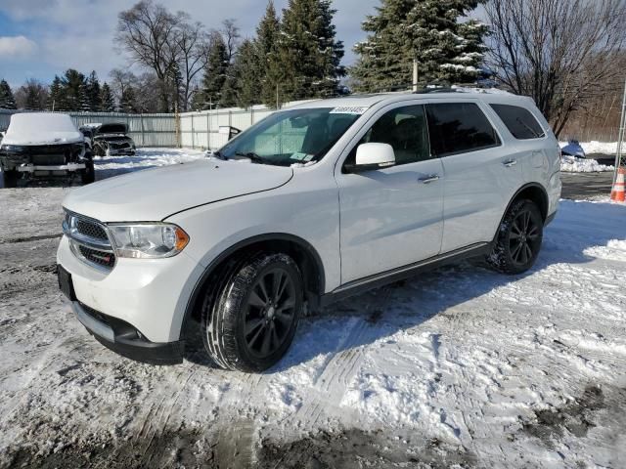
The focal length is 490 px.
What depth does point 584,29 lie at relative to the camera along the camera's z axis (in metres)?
22.3

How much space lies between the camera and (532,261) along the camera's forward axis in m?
5.22

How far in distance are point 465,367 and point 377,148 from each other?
61.4 inches

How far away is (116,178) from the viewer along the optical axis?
3.54 metres

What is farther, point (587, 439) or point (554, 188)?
point (554, 188)

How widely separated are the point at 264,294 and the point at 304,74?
3019cm

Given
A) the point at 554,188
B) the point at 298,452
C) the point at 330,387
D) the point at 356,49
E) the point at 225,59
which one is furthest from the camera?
the point at 225,59

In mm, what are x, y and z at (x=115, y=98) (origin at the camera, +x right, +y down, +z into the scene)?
(-28612, -19808, 71500)

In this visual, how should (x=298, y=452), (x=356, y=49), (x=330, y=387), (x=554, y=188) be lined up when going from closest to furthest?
(x=298, y=452) < (x=330, y=387) < (x=554, y=188) < (x=356, y=49)

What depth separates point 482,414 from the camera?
8.91 feet

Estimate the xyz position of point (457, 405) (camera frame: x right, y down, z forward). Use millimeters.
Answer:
(819, 969, 2795)

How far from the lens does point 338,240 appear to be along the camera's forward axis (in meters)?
3.33

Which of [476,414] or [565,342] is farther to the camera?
[565,342]

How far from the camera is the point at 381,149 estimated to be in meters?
3.33

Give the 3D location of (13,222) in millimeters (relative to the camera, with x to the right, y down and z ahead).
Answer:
(-4893, -200, 8039)

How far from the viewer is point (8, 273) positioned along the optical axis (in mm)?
5184

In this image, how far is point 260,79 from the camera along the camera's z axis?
126 feet

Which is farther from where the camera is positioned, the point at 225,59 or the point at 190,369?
the point at 225,59

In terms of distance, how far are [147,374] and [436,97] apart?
3.17 meters

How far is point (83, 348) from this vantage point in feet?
11.4

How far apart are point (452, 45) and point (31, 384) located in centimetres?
2230

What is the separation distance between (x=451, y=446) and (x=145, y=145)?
120ft

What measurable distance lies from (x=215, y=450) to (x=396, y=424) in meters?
0.94
